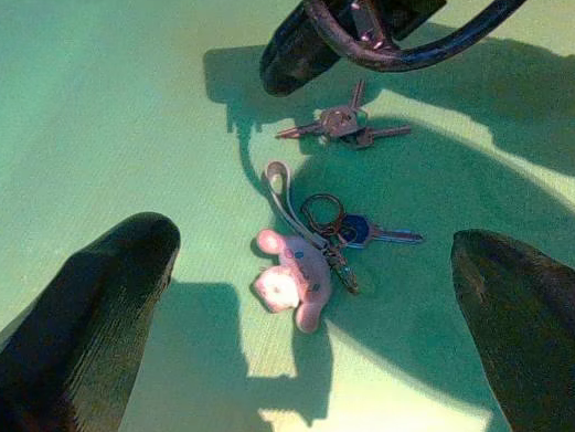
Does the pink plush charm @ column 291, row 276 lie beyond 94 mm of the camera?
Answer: yes
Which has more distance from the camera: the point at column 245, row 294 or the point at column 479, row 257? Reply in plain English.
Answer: When the point at column 479, row 257 and the point at column 245, row 294 are compared by camera distance, the farther is the point at column 245, row 294.
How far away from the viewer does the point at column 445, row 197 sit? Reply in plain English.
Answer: The picture puts the point at column 445, row 197 at a depth of 252 mm.
